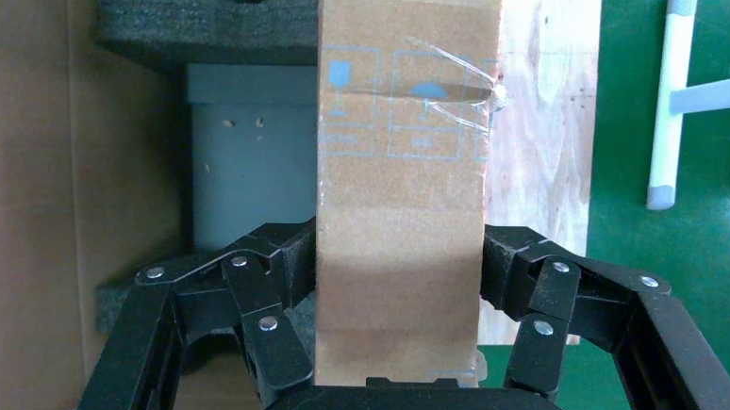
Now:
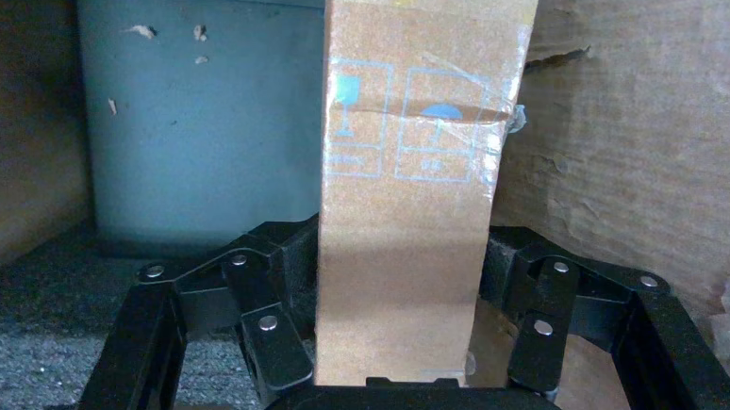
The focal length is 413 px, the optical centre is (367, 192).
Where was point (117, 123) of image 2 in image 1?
[209, 178]
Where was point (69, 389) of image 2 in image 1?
hidden
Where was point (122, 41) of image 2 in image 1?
[214, 130]
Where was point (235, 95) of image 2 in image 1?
[279, 158]
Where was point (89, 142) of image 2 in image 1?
[191, 190]
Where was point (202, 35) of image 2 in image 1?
[260, 123]
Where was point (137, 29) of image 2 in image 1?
[223, 122]
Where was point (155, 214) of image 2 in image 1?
[228, 235]
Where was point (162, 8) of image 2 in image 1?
[238, 110]
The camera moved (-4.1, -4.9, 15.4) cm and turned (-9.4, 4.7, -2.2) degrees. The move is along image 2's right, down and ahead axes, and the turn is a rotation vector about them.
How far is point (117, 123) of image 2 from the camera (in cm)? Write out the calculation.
In image 1: (209, 178)
Lens distortion: small
Corrected for the turn = (209, 178) rotated by (9.4, -4.7, 2.2) degrees = (167, 100)
Shift in x = 167 − 117 = 50 px
Pixels from centre = 167 − 367 = -200 px
Depth = (focal length × move right − pixels from centre × move ahead) ÷ shift = (413 × (-4.1) − (-200) × 15.4) ÷ 50 = (-1693.3 − (-3080)) ÷ 50 = 1386.7 ÷ 50 = 27.7 cm
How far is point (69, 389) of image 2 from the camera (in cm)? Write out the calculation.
In image 1: hidden, so can't triangulate
Estimated depth ≈ 20.7 cm
